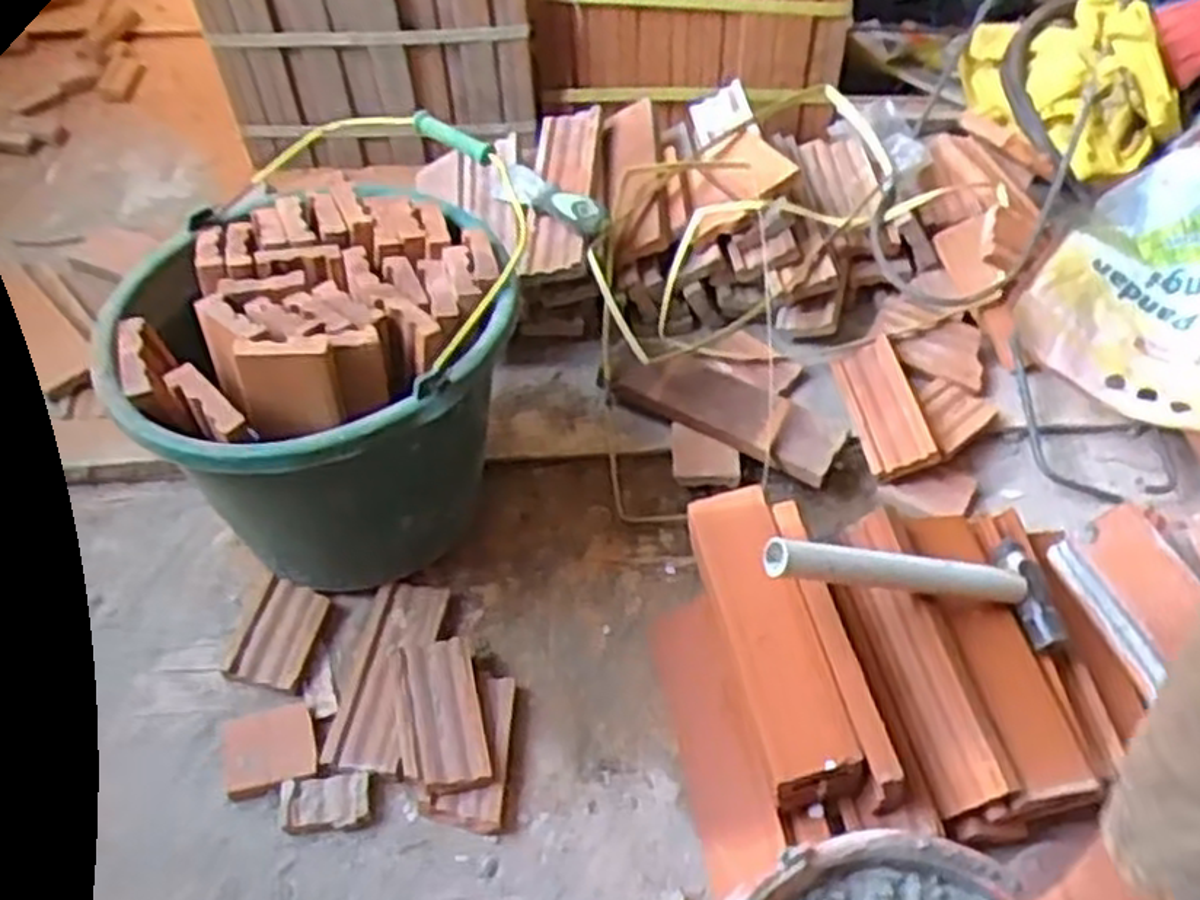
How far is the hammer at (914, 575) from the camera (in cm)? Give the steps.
Edges: (763, 547), (1066, 633)
Real size parallel to the image plane ≈ 22.9 cm
Size in the image = sqrt((1066 - 763)^2 + (633 - 547)^2) = 315 px
Focal length ≈ 1050 px
Distance = focal length * real size / size in the image = 1050 * 22.9 / 315 = 76.3 cm
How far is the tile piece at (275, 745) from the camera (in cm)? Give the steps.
Edges: (222, 762), (316, 737)
Real size parallel to the image plane ≈ 7.4 cm
Size in the image = sqrt((316 - 222)^2 + (762 - 737)^2) = 97 px
Distance = focal length * real size / size in the image = 1050 * 7.4 / 97 = 80.1 cm
